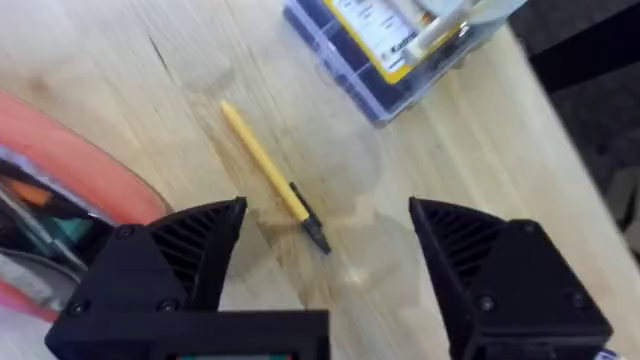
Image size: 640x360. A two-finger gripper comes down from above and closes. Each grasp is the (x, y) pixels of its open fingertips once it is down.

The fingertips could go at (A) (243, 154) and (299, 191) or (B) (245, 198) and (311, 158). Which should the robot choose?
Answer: B

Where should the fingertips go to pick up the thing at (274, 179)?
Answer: [[262, 189], [292, 166]]

